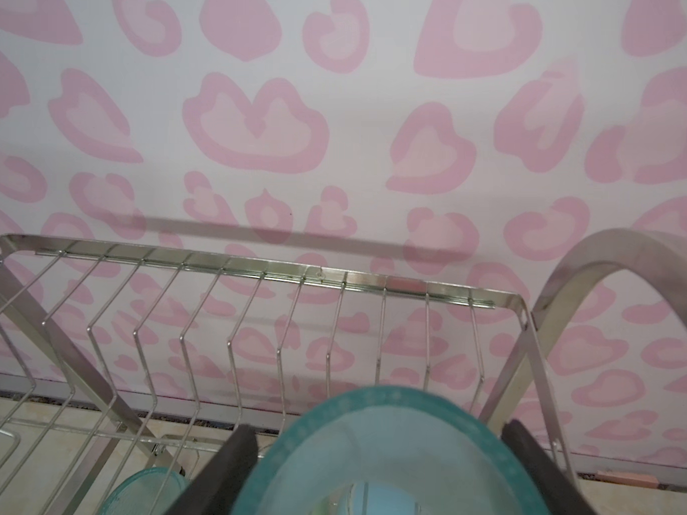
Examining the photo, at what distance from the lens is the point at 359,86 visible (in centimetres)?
21.1

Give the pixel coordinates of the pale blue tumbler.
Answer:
(391, 475)

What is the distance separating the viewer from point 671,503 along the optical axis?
373mm

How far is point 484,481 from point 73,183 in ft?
1.178

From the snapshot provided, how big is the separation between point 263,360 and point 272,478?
36.7cm

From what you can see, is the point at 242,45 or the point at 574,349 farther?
the point at 574,349

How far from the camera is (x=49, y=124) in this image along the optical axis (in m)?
0.271

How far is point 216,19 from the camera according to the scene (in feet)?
0.675

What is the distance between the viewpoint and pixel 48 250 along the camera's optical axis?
21.4 cm

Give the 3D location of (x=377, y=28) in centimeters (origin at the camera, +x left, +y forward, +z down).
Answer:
(-2.1, 19.0, -12.3)

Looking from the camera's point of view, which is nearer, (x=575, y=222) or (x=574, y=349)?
(x=575, y=222)

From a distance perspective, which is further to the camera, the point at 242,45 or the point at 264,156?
the point at 264,156

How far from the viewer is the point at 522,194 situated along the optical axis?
0.231 metres

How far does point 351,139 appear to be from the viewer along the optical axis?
0.233 metres

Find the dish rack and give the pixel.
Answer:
(261, 273)

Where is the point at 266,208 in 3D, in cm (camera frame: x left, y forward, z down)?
(6.1, 28.2, -3.8)

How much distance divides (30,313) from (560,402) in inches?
19.16

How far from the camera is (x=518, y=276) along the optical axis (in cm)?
27.5

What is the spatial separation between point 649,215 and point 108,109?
39.4 cm
